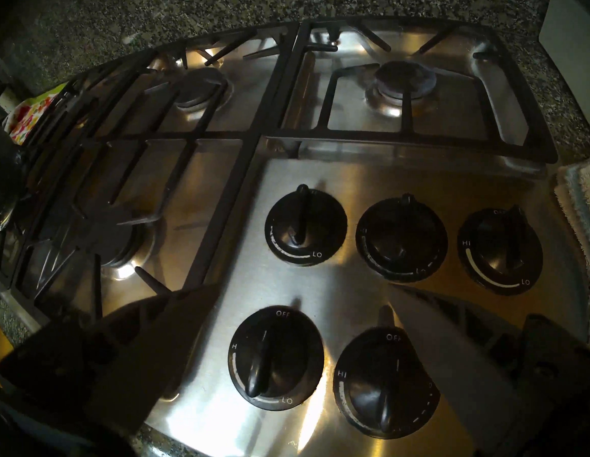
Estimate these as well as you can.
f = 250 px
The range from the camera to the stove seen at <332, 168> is 9 in.
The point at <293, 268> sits 8 in from the camera.
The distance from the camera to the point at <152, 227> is 11 in.
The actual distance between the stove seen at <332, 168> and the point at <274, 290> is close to 5 in.
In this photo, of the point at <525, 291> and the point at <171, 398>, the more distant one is the point at <171, 398>.
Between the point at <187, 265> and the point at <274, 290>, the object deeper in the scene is the point at <187, 265>.
